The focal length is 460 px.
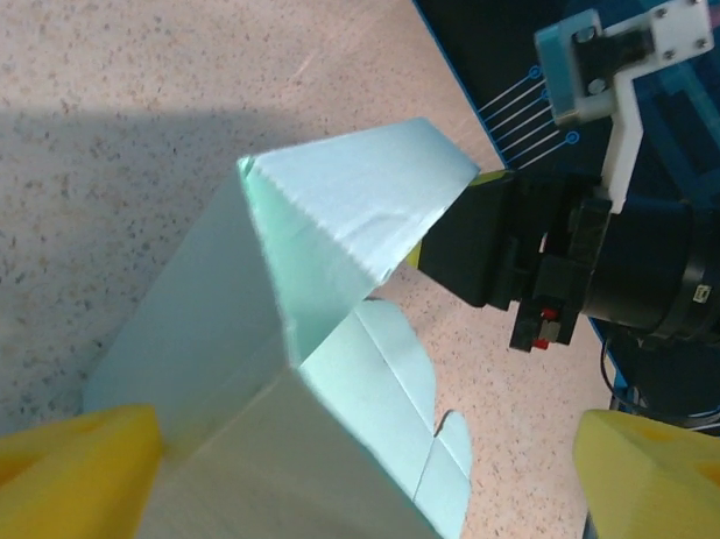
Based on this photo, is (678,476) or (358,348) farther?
(358,348)

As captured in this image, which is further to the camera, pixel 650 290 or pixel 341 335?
pixel 341 335

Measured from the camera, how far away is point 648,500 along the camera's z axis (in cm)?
7.1

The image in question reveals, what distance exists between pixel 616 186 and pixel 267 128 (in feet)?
0.675

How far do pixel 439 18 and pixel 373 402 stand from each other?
673 millimetres

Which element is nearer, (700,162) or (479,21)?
(700,162)

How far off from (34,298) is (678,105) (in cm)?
70.2

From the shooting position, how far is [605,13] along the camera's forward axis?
593mm

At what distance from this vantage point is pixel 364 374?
9.99 inches

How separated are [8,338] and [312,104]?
10.15 inches

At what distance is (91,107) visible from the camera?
20.3cm

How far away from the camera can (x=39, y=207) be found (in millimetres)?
169

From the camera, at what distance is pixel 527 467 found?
0.347 meters

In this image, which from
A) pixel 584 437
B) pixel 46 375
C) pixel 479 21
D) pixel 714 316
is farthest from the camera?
pixel 479 21

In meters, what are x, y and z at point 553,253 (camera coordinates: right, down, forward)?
(0.079, -0.007, 0.184)

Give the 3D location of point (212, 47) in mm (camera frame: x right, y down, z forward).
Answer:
(-93, -141, 284)

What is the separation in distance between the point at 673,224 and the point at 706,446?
133 millimetres

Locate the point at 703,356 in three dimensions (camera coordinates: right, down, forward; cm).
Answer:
(46.6, 11.9, 61.1)

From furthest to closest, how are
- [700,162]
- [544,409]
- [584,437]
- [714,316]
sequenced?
[700,162], [544,409], [714,316], [584,437]

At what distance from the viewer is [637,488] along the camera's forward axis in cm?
7.4

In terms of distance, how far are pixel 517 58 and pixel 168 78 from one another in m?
0.576

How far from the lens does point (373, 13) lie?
52.9cm

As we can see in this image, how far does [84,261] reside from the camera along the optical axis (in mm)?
173
